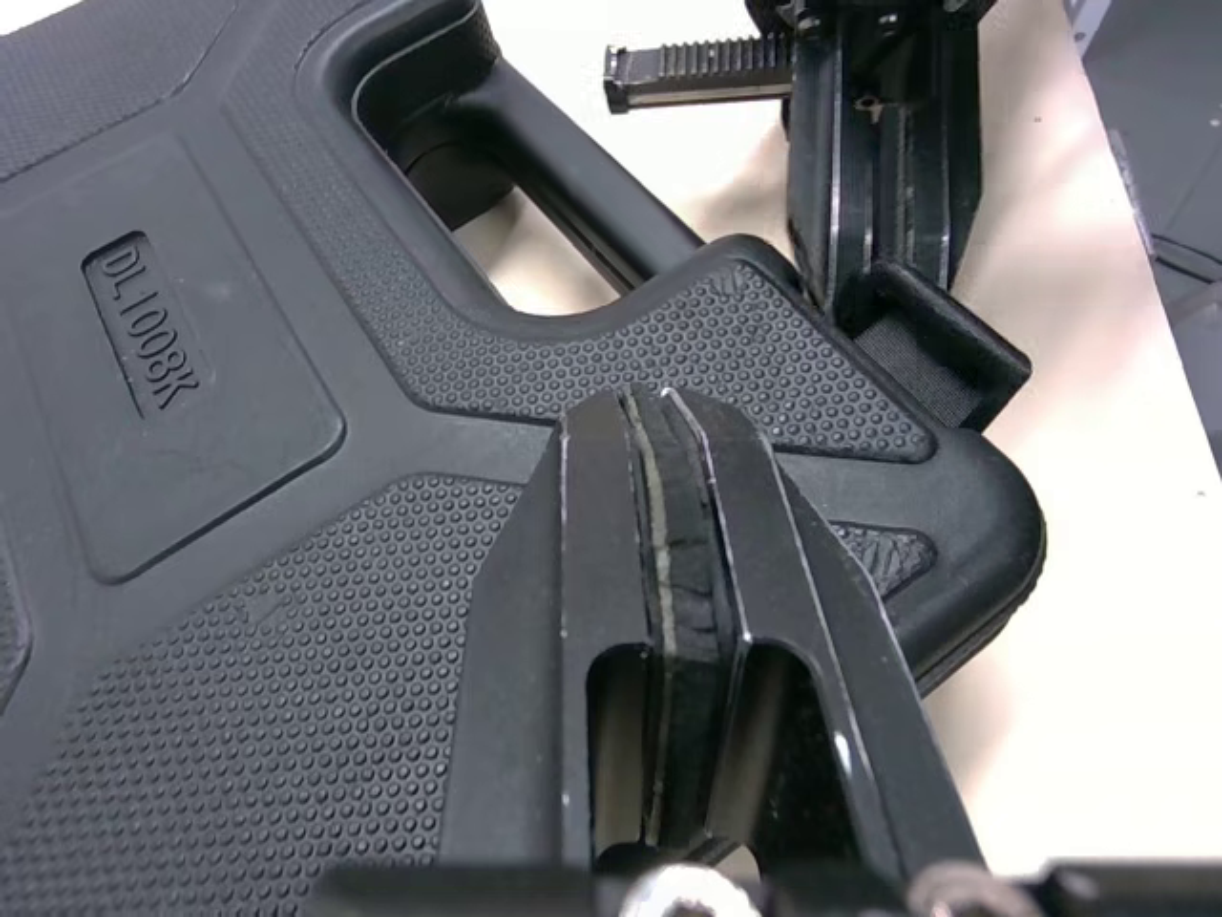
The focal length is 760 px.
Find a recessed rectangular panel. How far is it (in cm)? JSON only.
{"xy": [182, 373], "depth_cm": 12.6}
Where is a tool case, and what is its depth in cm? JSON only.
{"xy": [287, 518], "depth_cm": 11.0}
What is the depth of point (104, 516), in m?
0.11
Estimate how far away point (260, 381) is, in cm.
12.3
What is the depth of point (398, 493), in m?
0.11
